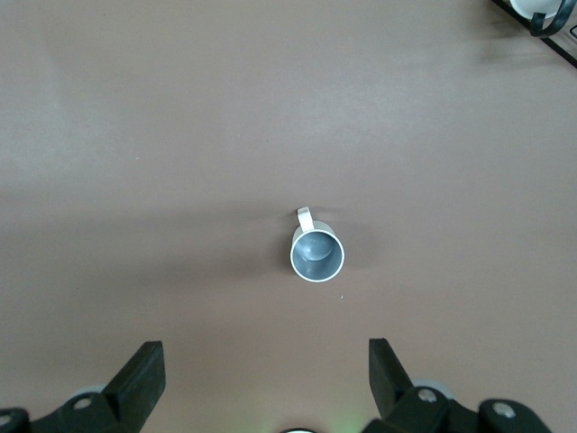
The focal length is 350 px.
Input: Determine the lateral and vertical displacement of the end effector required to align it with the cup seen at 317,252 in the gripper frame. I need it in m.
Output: 0.061 m right / 0.050 m down
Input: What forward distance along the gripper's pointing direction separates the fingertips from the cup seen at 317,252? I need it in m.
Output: roughly 0.435 m
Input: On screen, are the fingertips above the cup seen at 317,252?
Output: no
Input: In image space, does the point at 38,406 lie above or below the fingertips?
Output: below
